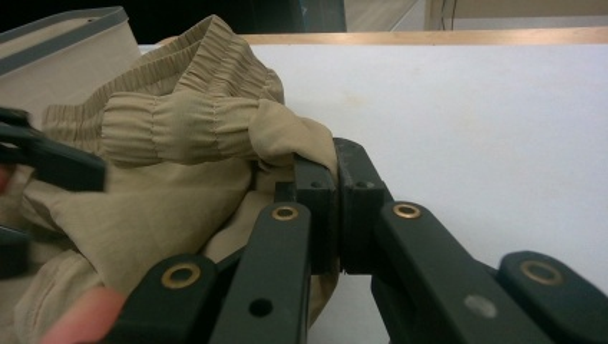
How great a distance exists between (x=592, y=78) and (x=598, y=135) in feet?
0.272

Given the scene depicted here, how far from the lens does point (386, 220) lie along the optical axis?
2.84 inches

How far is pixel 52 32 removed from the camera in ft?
1.635

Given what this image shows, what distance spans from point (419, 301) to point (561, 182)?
0.185m

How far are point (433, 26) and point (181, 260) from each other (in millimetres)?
1593

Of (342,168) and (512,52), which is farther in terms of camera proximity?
(512,52)

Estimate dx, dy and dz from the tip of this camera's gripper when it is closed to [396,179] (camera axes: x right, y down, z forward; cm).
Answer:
(5.5, -0.1, 10.2)

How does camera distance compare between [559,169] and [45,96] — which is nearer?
[559,169]

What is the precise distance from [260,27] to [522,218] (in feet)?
4.794

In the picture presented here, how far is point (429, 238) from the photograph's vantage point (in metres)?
0.065

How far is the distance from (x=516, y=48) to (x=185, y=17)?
128.3 cm

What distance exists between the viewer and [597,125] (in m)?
0.213

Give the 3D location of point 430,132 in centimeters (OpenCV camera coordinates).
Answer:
(10.0, -3.1, 24.5)

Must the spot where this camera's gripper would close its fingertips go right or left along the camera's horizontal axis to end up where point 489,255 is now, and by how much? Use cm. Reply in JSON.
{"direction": "right", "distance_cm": 8.7}

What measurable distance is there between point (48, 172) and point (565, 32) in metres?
0.521

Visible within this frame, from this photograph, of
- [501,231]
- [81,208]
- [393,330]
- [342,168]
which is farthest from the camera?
[501,231]

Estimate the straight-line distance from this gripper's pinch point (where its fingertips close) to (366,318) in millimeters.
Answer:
78

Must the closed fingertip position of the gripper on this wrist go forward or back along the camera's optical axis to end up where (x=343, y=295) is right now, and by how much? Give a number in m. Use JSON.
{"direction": "forward", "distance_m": 0.048}

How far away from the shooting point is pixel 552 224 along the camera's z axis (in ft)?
0.543

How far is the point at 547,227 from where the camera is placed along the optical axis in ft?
0.541

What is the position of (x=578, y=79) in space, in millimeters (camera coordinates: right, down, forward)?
(229, -77, 258)

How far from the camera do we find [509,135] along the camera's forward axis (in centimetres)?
22.4

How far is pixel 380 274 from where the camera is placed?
79 millimetres

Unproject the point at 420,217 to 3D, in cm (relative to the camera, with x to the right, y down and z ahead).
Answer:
(2.7, 1.1, 7.3)

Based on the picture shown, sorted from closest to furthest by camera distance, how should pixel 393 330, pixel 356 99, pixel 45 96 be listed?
1. pixel 393 330
2. pixel 356 99
3. pixel 45 96

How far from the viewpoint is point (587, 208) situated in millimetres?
168
